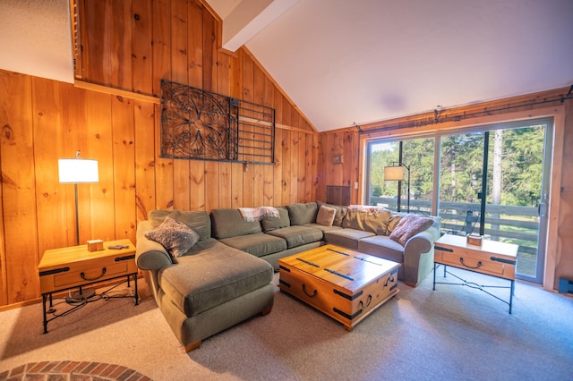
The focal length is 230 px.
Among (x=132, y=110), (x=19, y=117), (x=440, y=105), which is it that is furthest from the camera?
(x=440, y=105)

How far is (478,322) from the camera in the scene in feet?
6.84

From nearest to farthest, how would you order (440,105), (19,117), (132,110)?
(19,117)
(132,110)
(440,105)

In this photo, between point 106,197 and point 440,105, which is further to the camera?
point 440,105

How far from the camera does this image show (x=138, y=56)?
274 cm

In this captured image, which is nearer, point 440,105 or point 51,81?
point 51,81

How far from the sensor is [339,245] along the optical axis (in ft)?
11.6

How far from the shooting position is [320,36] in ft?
9.80

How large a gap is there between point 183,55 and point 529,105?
4.32 meters

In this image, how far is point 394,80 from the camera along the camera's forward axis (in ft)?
10.4

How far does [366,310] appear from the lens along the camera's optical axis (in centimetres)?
212

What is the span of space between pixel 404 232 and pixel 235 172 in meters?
2.57

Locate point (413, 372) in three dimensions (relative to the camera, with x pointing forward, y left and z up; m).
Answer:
(1.54, -0.83, -1.20)

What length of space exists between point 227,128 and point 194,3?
5.43ft

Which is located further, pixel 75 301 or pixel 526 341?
pixel 75 301

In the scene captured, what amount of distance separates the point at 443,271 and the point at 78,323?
414 cm

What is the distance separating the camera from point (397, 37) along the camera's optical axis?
8.57 ft

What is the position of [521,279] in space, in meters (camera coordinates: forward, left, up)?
(2.97, -2.99, -1.13)

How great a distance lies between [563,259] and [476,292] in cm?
104

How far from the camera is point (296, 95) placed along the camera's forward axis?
4211 mm

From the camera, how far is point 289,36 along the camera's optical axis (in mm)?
3189

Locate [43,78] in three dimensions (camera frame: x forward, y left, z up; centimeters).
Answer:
(224, 233, 108)

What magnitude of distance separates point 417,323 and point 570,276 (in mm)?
2059
